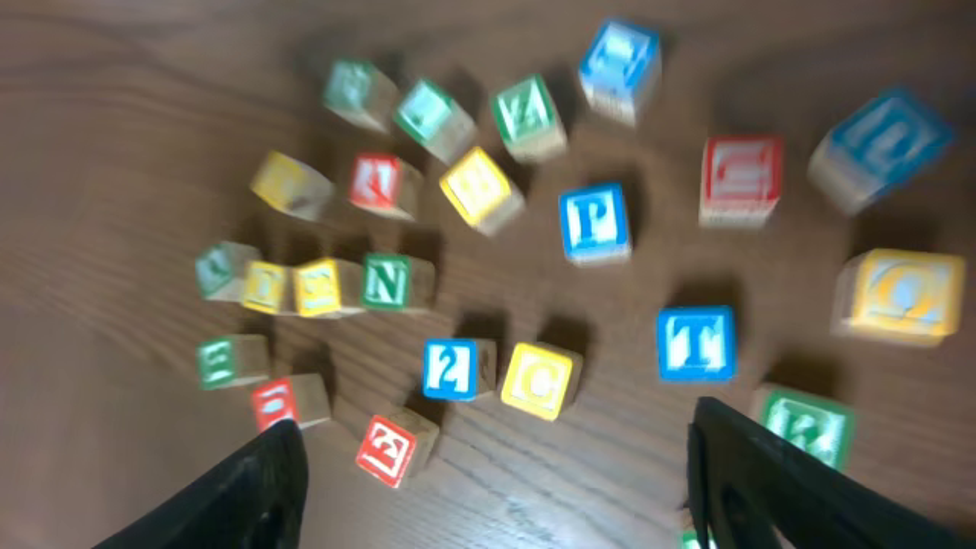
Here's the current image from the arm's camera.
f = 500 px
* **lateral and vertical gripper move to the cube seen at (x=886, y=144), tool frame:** right 0.161 meters; up 0.036 meters
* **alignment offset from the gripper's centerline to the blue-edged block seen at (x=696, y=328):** right 0.092 meters; down 0.040 meters
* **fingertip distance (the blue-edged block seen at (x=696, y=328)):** 0.152 meters
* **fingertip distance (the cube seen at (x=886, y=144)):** 0.210 meters
